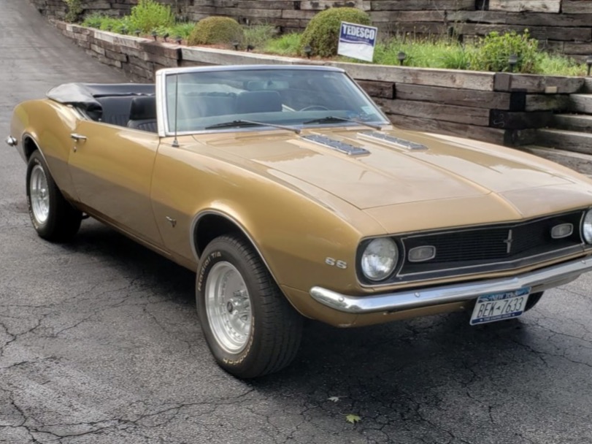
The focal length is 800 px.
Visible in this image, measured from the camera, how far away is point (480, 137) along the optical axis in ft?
30.5

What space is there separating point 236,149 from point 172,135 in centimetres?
50

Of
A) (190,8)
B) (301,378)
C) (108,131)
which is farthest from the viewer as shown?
(190,8)

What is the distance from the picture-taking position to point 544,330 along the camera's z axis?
4700 millimetres

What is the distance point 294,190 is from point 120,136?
6.08ft

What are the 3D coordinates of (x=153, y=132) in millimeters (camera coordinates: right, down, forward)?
(-896, -563, 5033)

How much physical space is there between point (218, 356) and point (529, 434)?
1.56 m

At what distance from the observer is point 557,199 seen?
3.86 metres

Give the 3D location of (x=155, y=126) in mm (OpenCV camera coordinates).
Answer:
(-1006, -681, 5711)

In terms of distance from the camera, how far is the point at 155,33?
1819 cm

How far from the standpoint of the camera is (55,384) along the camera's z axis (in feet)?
12.8

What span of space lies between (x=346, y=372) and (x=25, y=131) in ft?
12.3

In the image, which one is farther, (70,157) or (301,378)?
(70,157)

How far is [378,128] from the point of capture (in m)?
5.21

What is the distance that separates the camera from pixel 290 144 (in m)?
4.54

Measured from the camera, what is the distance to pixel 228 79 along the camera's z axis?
16.7 ft

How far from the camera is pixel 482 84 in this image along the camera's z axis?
9.20 m

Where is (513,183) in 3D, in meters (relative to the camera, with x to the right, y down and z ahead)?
(1.09, -0.19, 3.96)

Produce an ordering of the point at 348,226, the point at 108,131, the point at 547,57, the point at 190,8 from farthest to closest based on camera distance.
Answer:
the point at 190,8 → the point at 547,57 → the point at 108,131 → the point at 348,226

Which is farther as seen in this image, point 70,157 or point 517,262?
point 70,157

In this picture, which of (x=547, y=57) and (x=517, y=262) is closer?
(x=517, y=262)

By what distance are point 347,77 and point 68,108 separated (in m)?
2.10

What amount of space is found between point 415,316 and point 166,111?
213cm
